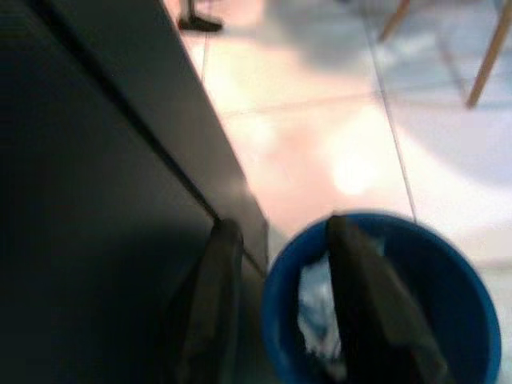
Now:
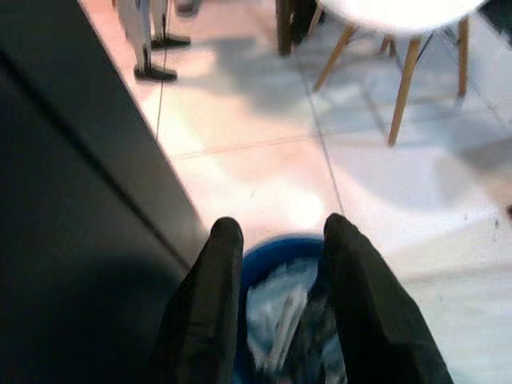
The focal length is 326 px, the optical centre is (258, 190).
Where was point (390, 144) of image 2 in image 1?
[470, 105]
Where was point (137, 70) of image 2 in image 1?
[180, 19]
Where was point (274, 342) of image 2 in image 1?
[330, 327]
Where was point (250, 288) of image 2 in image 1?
[305, 268]
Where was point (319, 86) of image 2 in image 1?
[386, 35]
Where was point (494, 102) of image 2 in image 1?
out of view
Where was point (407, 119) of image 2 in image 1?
[497, 76]
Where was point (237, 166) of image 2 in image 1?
[287, 127]
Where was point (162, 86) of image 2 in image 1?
[207, 36]
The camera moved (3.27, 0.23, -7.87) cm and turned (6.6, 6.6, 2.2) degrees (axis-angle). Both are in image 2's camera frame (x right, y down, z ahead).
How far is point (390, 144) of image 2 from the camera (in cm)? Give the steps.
In image 1: (470, 105)
Lens distortion: small
Corrected for the turn = (470, 105) rotated by (-6.6, -6.6, -2.2) degrees = (414, 141)
Shift in x = 414 − 390 = 24 px
Pixels from centre = 414 − 258 = 156 px
Depth = (focal length × move right − pixels from centre × move ahead) ÷ shift = (326 × 3.27 − 156 × (-7.87)) ÷ 24 = (1066.02 − (-1227.72)) ÷ 24 = 2293.74 ÷ 24 = 95.6 cm
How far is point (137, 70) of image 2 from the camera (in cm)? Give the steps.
In image 1: (180, 19)
Lens distortion: small
Corrected for the turn = (180, 19) rotated by (-6.6, -6.6, -2.2) degrees = (138, 63)
Shift in y = 63 − 70 = -7 px, too small to triangulate
Estimated depth ≈ 118.1 cm
